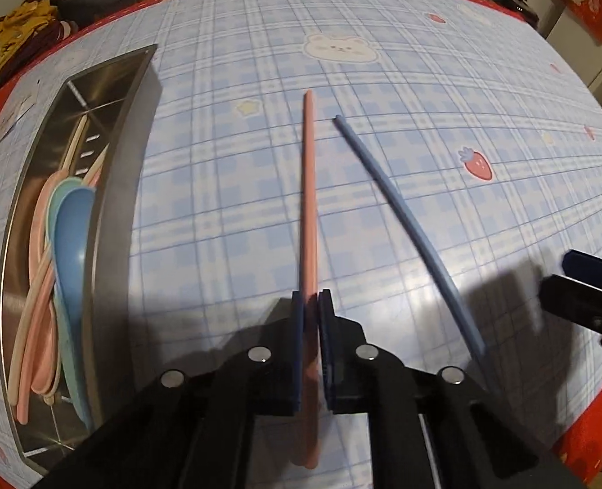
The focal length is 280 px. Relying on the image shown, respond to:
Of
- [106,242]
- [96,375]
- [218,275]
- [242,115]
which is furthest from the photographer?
[242,115]

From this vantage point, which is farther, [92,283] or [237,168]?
[237,168]

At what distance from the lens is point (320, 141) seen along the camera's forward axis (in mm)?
162

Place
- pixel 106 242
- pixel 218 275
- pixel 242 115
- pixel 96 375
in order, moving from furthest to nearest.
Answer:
pixel 242 115 > pixel 218 275 > pixel 106 242 > pixel 96 375

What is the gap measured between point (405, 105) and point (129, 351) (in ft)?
0.786

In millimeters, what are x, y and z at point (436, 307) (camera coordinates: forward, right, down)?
(133, 72, 34)

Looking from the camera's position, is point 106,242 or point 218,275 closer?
point 106,242

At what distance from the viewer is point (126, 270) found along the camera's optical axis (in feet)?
0.429

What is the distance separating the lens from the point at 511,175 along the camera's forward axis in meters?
0.162

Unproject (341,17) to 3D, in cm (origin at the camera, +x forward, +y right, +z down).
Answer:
(21.7, 4.1, -23.8)

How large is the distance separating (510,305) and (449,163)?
102 millimetres

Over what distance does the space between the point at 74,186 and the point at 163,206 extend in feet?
0.205

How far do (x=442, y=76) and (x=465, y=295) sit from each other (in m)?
0.192

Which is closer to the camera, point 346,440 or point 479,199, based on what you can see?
point 346,440

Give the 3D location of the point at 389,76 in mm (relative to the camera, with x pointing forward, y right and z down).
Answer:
(185, 71, -135)

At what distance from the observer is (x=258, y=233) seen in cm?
14.3

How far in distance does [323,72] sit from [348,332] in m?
0.186

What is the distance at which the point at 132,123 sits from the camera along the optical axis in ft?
0.430

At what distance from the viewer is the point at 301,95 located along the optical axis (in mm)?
174

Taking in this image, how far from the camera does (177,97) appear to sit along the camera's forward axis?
174 millimetres

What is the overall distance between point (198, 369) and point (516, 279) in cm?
19.3

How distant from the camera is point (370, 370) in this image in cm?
7.3

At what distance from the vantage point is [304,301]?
5.02 inches
